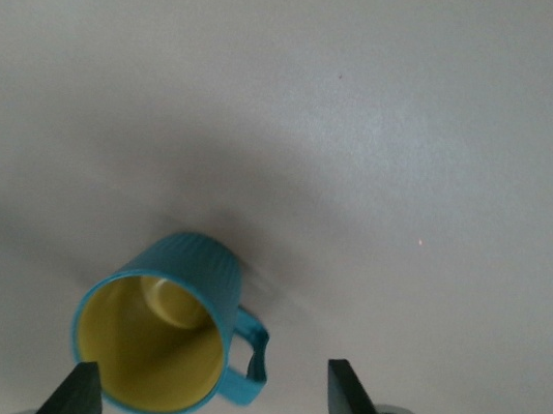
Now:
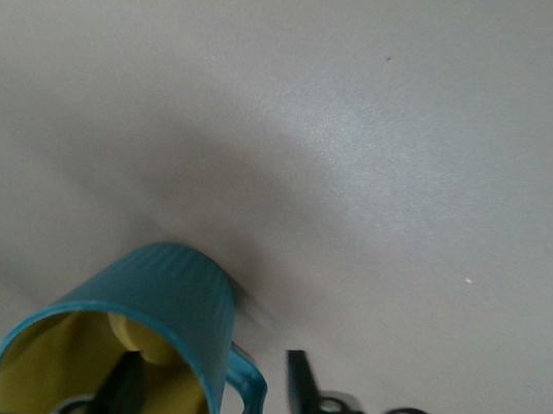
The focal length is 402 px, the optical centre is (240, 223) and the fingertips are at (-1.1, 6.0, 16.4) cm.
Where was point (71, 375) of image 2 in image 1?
[124, 333]
